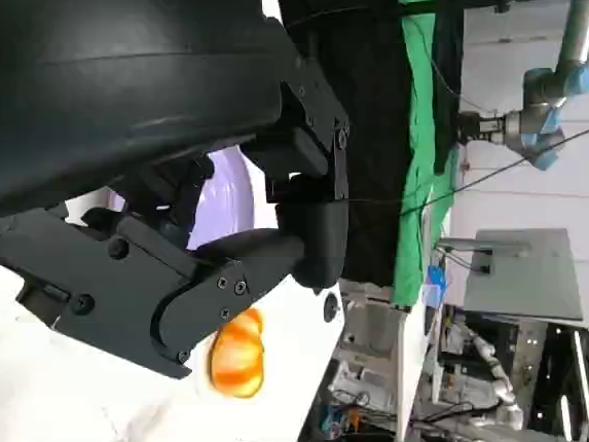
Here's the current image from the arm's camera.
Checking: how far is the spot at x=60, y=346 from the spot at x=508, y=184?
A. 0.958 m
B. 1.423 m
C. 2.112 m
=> C
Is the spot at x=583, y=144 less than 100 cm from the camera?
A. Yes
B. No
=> B
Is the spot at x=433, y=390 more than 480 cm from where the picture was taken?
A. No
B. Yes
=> A
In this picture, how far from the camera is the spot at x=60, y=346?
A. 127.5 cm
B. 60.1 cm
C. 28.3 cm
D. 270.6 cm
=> C
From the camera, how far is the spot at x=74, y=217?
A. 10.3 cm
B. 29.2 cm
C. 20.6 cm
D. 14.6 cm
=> B
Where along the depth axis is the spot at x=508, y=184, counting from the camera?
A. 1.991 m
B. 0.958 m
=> A
